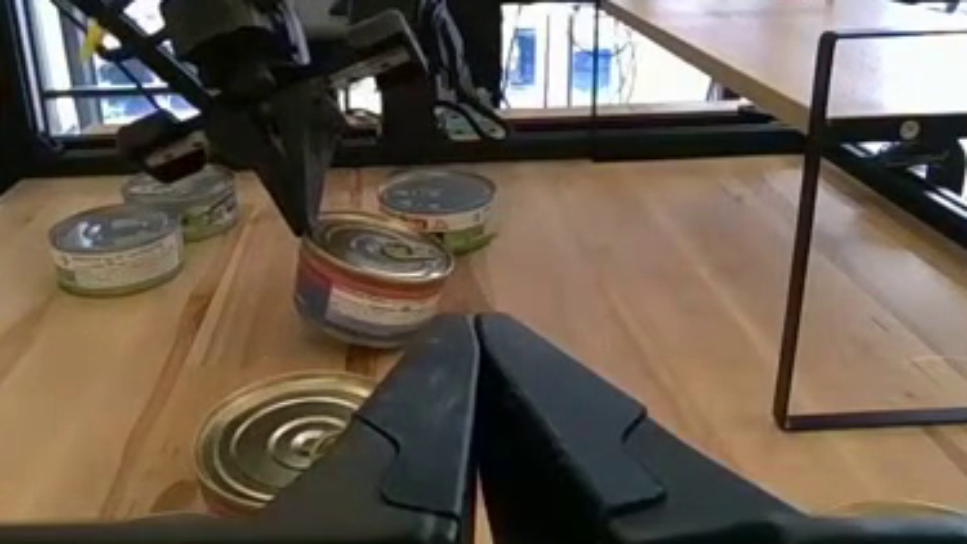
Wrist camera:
<question>Would the tuna tin at pixel <114, 241> go between two walls 40 mm apart? Answer yes or no.</question>
<answer>no</answer>
<question>Tell me the distance from the viewpoint to the silver-lidded tin at pixel <194, 199>.</question>
<answer>616 mm</answer>
